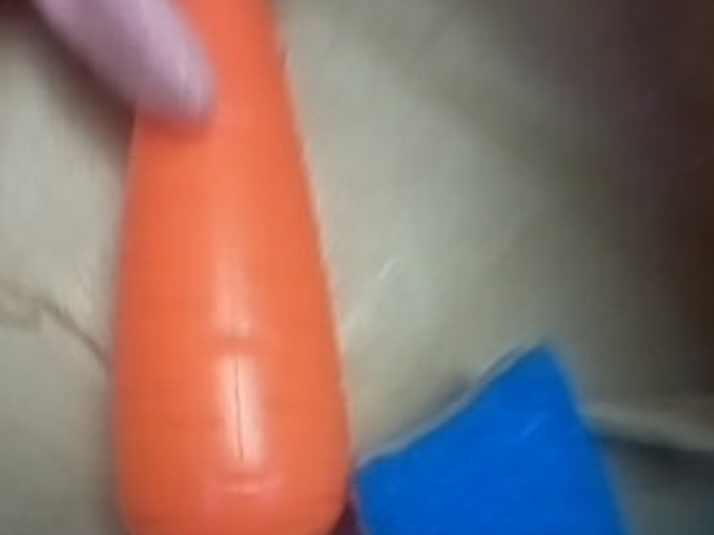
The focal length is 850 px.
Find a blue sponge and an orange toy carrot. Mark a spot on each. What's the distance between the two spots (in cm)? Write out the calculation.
Blue sponge: at (490, 515), depth ~ 10.8 cm
Orange toy carrot: at (226, 423), depth ~ 10.0 cm
Difference across the image ~ 3.5 cm
Depth difference = 10.8 - 10.0 = 0.8 cm
Straight-line distance = sqrt(difference across the image**2 + depth difference**2) = sqrt(3.5**2 + 0.8**2) = 3.6 cm
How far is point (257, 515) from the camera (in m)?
0.100
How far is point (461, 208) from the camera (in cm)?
13.3
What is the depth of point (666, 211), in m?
0.132
